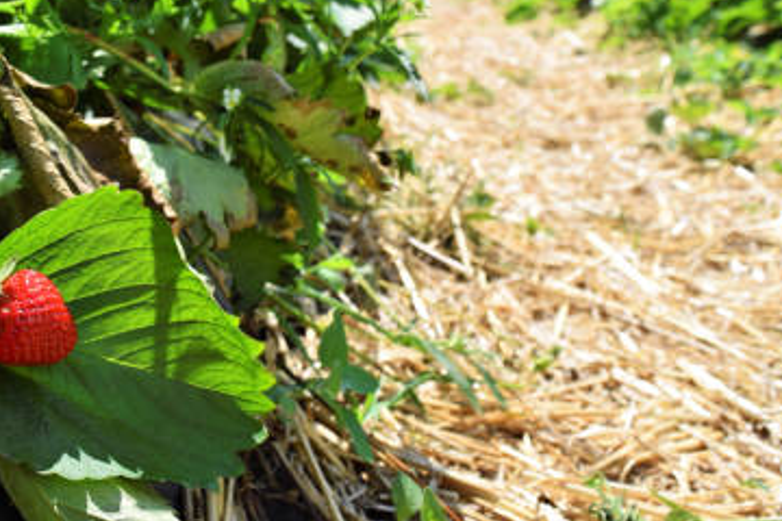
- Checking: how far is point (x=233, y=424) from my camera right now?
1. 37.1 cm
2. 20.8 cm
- 1
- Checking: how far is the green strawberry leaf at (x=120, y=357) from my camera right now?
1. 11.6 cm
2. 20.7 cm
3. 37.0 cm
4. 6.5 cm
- 3
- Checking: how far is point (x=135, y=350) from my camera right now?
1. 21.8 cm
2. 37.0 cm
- 2
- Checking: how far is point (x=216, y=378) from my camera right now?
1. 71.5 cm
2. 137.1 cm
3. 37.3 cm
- 3
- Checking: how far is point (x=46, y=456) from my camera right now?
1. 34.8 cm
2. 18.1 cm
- 1
